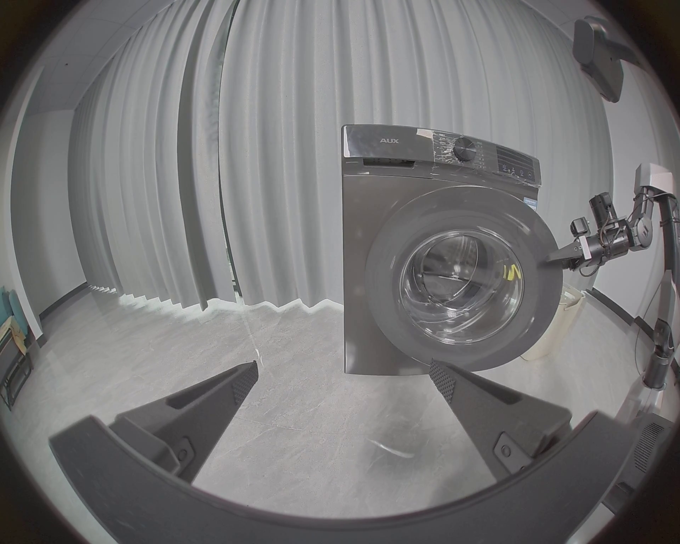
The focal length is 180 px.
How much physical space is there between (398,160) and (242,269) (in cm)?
102.7

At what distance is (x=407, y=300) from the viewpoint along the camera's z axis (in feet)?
1.665

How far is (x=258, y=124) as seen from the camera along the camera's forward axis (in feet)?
2.425

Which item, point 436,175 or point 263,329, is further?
point 263,329

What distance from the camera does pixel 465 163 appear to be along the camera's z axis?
347 millimetres

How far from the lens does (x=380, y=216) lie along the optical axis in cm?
43.6

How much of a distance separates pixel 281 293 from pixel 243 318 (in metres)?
0.288

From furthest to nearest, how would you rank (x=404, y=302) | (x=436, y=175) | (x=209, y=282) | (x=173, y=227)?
1. (x=209, y=282)
2. (x=173, y=227)
3. (x=404, y=302)
4. (x=436, y=175)

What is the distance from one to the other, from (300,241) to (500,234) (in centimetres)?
88.6

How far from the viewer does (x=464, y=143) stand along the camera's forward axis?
327 mm

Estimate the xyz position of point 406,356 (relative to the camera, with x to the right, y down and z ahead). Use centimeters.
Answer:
(25.2, 31.5, 61.5)

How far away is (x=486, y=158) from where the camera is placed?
0.336m

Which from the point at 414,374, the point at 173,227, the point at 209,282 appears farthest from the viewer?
the point at 209,282

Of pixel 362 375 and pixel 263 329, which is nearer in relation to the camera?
pixel 362 375

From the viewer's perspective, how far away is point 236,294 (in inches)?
45.38

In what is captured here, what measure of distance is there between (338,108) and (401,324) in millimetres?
976

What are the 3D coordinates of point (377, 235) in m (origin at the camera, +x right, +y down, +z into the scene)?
(0.098, -0.090, 0.453)

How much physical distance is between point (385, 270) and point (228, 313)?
1.082 meters

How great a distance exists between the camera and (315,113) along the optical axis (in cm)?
76.1

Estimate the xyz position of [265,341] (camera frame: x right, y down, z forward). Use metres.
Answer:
(-0.378, 0.365, 0.876)

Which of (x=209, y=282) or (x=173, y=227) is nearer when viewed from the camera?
(x=173, y=227)

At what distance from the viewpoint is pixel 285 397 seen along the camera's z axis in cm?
59.5

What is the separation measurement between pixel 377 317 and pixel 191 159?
48.76 inches
